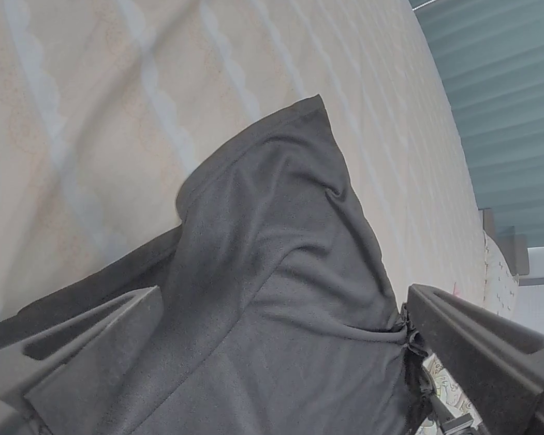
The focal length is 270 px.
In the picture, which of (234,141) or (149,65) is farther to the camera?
(234,141)

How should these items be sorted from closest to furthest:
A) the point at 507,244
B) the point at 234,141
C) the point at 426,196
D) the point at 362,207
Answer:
1. the point at 234,141
2. the point at 362,207
3. the point at 426,196
4. the point at 507,244

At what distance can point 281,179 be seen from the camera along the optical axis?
227 mm

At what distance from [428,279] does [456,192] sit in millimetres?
467

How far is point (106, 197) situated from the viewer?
0.471 ft

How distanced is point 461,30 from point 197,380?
161.7 centimetres

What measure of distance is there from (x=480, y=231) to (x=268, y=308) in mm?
1396

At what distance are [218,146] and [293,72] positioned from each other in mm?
130

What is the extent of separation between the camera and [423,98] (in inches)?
24.46

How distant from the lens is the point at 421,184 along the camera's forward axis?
511 mm

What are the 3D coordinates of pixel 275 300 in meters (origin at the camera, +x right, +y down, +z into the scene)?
(0.002, 0.067, 0.217)

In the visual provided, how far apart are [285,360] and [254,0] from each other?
13.71 inches

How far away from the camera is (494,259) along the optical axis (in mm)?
1142

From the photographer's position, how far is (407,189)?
1.479 ft

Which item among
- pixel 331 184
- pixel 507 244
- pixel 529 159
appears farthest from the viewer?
pixel 507 244

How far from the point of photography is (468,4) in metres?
0.836

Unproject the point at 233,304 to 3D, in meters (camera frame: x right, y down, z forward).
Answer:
(-0.027, 0.061, 0.188)

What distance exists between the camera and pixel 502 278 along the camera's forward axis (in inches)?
44.23

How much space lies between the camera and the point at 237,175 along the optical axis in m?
0.199

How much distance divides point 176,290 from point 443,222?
0.679 m

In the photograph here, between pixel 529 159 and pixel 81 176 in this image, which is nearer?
pixel 81 176

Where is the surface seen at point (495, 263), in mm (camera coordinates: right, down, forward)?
(1115, 286, 1130)

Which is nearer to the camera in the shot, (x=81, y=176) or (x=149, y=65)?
(x=81, y=176)
